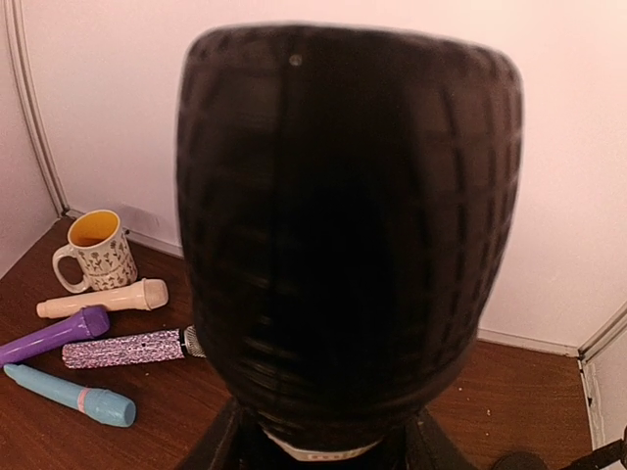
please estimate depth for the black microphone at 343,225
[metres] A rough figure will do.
Around 0.04 m.
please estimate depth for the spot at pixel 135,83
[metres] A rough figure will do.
Around 0.40 m.
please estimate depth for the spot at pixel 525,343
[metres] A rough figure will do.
Around 0.50 m.
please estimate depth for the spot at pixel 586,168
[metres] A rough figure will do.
Around 0.31 m.
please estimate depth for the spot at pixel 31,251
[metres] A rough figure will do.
Around 0.50 m.
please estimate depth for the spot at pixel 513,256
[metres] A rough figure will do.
Around 0.42 m.
